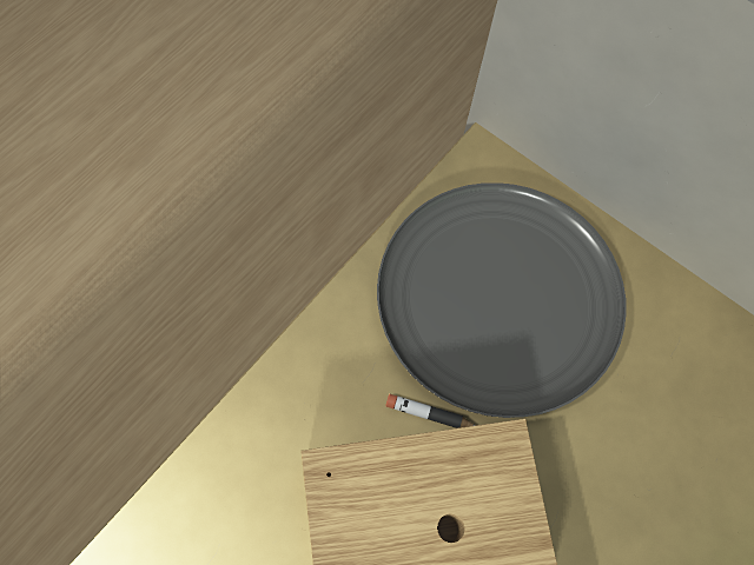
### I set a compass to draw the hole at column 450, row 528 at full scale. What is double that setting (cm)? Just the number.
2.3

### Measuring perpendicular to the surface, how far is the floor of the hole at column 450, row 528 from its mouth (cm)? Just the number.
4.1

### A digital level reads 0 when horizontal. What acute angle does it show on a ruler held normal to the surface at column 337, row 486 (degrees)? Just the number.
90

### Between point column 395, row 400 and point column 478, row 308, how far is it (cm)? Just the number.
13.3

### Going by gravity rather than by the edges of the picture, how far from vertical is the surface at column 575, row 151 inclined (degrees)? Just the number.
0

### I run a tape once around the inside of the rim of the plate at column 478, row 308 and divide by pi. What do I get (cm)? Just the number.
25.1

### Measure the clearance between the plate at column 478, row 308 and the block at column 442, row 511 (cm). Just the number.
1.1

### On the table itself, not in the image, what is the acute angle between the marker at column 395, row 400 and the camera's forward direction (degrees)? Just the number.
77

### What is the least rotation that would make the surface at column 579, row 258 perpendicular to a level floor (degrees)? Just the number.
77

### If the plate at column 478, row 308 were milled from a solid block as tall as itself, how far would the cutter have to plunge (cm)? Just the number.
1.7

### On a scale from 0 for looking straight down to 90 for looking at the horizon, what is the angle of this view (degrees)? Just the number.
21

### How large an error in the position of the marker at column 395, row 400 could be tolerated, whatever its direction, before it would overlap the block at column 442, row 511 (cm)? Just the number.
0.7

